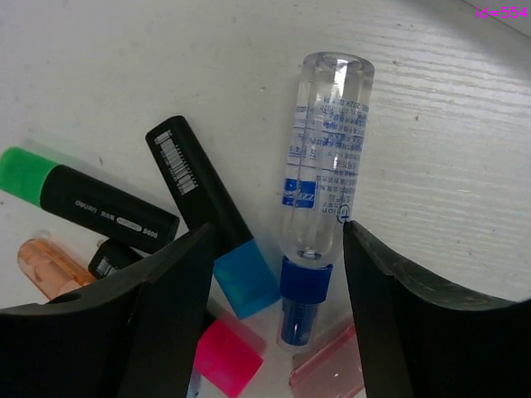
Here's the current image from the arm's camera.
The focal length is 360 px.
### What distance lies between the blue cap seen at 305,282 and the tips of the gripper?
2.6 cm

